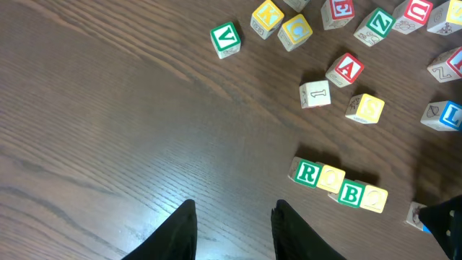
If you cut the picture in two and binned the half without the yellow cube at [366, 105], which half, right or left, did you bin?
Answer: left
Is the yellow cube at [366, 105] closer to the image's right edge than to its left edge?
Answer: yes
